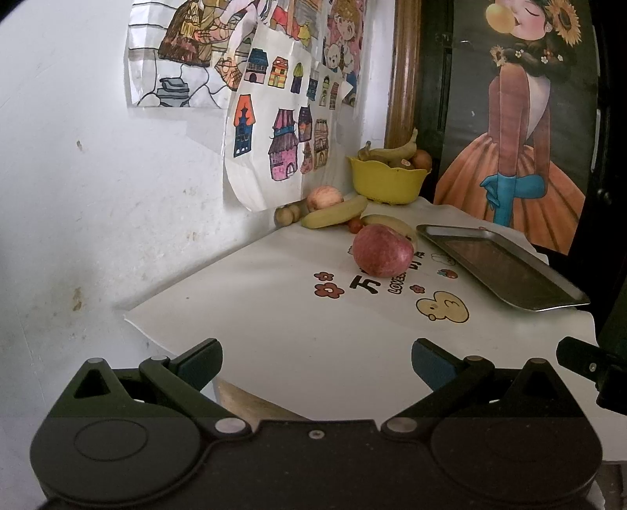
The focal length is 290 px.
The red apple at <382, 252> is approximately 71 millimetres in width.
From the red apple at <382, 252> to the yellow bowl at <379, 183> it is 383 millimetres.
